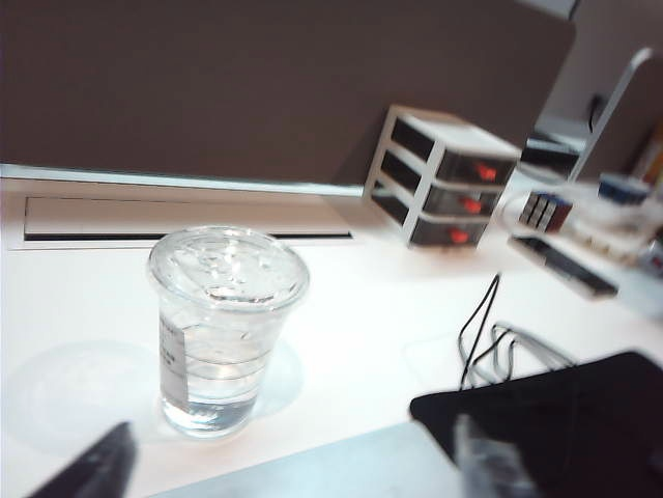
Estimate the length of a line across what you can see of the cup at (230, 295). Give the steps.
Real span ≈ 13.7 cm
Opposite edges: (224, 226), (243, 421)
Apparent span = √((243 - 224)² + (421 - 226)²) = 196 px
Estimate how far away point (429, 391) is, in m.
0.416
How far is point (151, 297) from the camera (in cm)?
42.7
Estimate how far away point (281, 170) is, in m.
0.694
